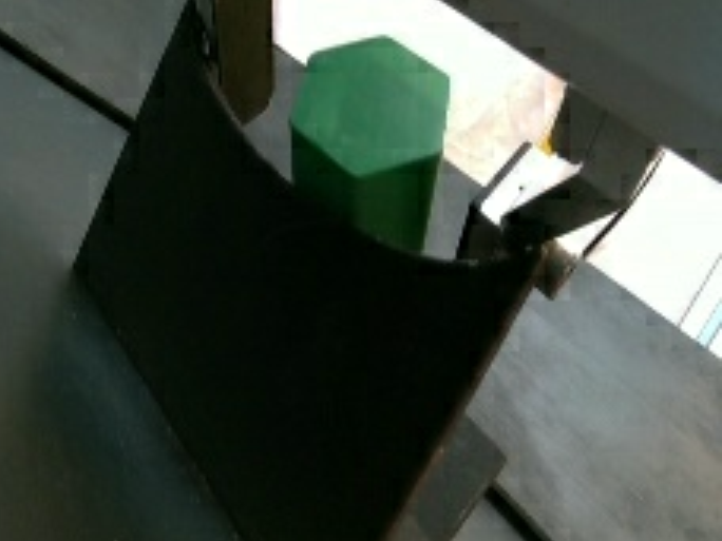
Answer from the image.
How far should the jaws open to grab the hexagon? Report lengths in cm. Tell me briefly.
My estimate is 3.5 centimetres.
